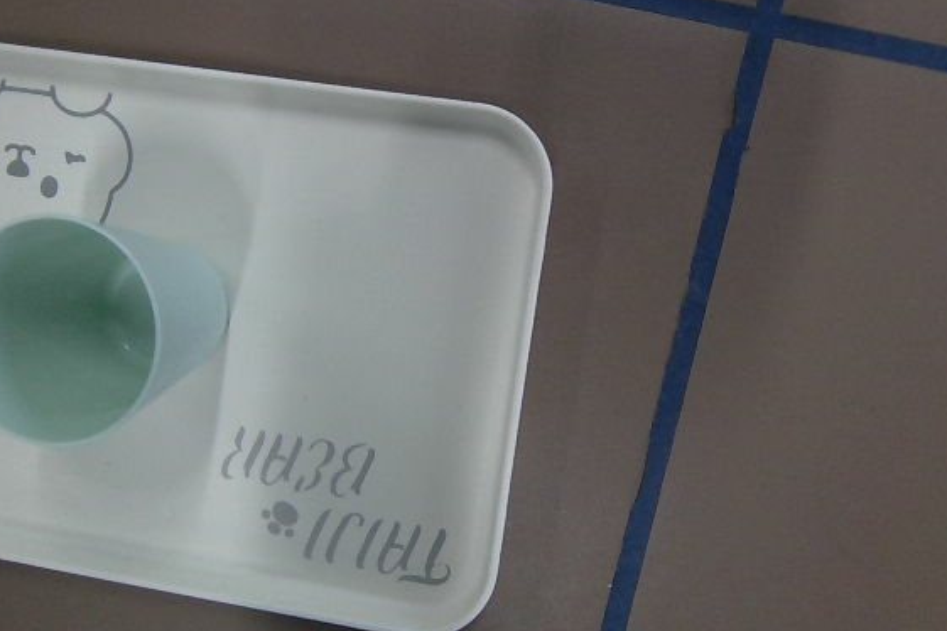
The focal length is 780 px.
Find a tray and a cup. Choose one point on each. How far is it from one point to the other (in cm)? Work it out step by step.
Tray: at (318, 476), depth ≈ 33.4 cm
Cup: at (78, 319), depth ≈ 32.3 cm
Gap in the image plane ≈ 11.9 cm
Depth gap = 33.4 − 32.3 = 1.1 cm
Total distance = √(gap in the image plane² + depth gap²) = √(11.9² + 1.1²) = 12.0 cm
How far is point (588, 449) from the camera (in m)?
0.324
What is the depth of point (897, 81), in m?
0.310
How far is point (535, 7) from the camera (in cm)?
32.3
